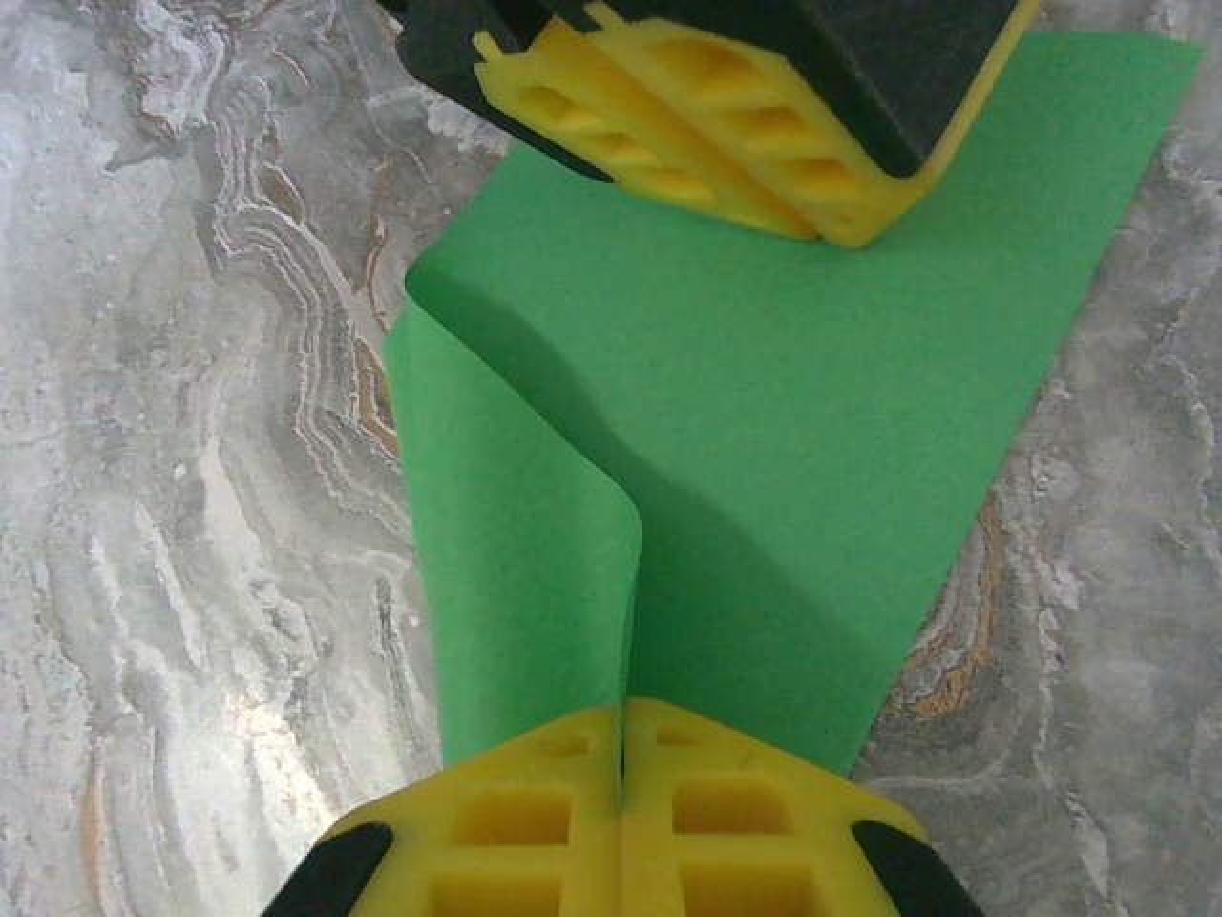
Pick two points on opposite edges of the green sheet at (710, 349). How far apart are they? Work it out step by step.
True size ≈ 9.8 cm
Edges: (453, 223), (988, 486)
Apparent size = √((988 - 453)² + (486 - 223)²) = 596 px
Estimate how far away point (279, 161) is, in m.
0.147
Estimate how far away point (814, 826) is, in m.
0.062
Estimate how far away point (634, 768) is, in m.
0.073
